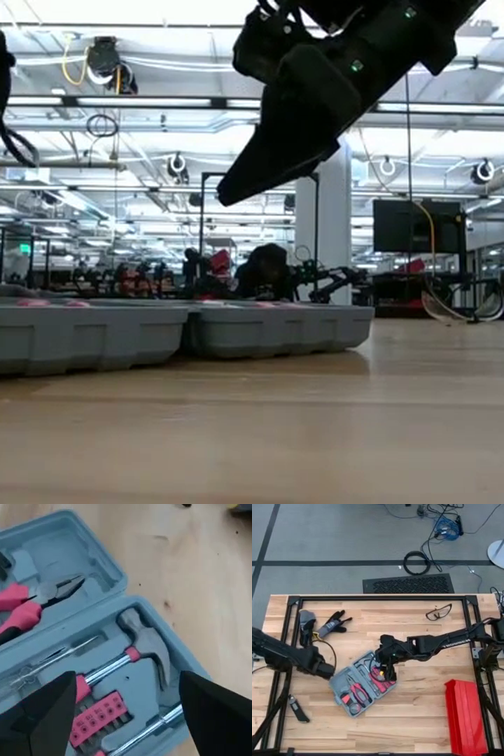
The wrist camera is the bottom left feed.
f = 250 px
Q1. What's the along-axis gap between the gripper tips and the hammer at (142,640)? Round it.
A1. 0.10 metres.

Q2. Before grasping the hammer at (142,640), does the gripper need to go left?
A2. No.

